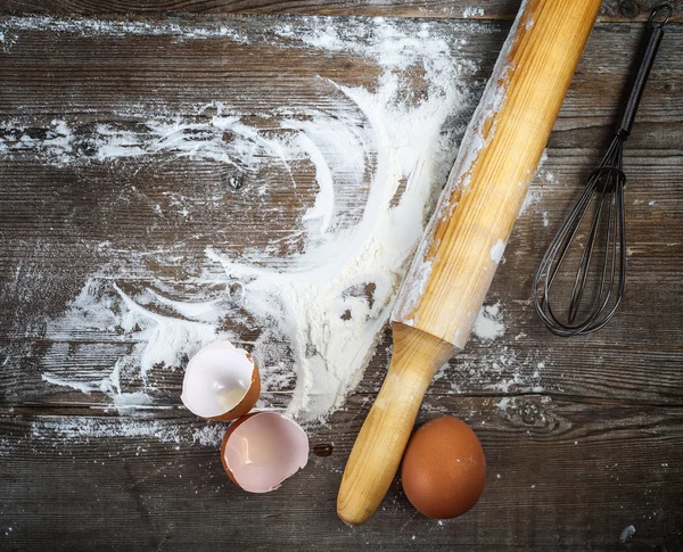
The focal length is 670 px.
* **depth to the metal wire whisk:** 15.3 in
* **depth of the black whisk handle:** 14.7 in
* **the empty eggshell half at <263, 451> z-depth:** 14.5 in
